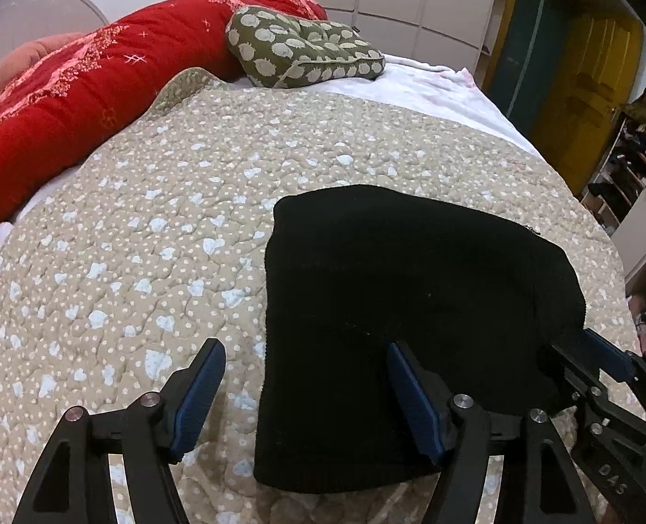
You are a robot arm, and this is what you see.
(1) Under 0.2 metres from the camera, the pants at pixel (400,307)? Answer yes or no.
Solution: yes
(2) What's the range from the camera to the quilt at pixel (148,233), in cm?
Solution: Its depth is about 19 centimetres.
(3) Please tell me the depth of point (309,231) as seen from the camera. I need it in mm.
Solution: Close to 135 millimetres.
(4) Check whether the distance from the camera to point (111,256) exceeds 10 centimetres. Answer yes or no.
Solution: yes
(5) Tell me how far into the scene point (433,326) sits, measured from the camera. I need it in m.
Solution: 0.13 metres or so.
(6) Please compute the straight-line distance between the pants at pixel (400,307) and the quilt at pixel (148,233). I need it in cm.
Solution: Straight line: 19 centimetres.
